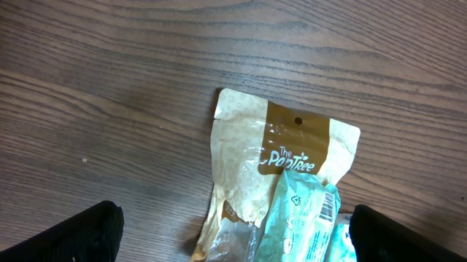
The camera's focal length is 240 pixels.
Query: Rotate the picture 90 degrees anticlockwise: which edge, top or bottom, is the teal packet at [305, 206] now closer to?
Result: top
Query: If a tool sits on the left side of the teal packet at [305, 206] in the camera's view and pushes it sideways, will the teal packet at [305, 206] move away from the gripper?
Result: yes
